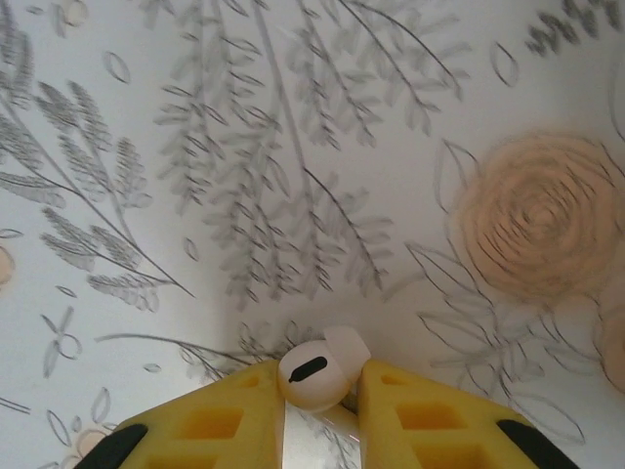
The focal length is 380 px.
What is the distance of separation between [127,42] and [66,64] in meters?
0.017

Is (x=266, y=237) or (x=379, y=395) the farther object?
(x=266, y=237)

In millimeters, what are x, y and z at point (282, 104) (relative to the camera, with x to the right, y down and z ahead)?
(-8, -30, 89)

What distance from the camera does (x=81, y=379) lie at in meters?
0.102

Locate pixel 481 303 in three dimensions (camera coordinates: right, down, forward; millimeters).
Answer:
(40, 16, 90)

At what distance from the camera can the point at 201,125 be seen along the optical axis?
91 millimetres

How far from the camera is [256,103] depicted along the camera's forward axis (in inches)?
3.53

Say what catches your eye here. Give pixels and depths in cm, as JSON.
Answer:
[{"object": "white earbud", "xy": [314, 374], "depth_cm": 8.7}]

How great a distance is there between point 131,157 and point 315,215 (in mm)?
48

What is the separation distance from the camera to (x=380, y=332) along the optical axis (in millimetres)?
93

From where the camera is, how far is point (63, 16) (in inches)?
3.59

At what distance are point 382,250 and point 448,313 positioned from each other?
22 millimetres

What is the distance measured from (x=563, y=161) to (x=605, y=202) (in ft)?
0.044

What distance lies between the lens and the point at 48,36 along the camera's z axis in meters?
0.092

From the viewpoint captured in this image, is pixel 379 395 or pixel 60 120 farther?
pixel 60 120

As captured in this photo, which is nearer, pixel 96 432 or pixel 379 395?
pixel 379 395

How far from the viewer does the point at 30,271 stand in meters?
0.100

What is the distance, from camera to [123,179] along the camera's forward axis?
9.5 cm
